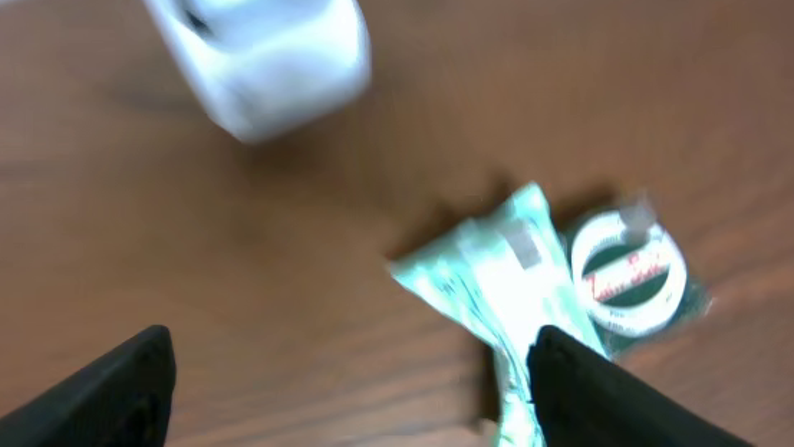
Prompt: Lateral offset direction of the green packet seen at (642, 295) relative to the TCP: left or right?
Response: Right

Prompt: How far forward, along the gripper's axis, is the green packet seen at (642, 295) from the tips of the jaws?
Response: 0.098 metres

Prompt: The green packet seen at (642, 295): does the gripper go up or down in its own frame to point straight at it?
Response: Down

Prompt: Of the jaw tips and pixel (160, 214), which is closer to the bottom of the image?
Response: The jaw tips

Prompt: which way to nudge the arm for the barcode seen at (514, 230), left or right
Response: Right

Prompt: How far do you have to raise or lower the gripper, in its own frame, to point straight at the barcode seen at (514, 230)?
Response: Down by 0.035 metres

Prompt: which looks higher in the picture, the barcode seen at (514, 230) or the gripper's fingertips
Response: The barcode seen at (514, 230)

